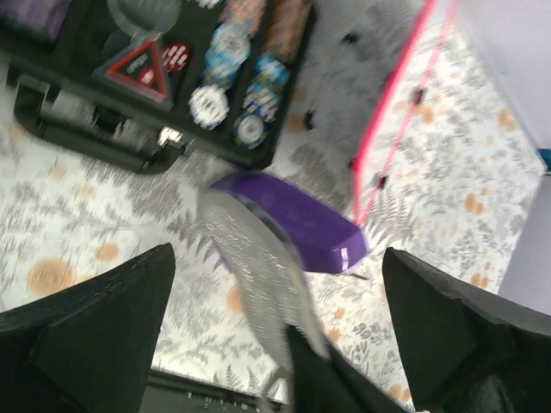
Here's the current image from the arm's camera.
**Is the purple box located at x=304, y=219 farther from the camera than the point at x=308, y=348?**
yes

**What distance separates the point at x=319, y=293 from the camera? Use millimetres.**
551 millimeters

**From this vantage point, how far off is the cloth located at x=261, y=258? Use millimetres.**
218 millimeters

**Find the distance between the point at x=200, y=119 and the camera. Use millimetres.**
367 millimeters

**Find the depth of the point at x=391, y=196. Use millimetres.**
610 millimeters

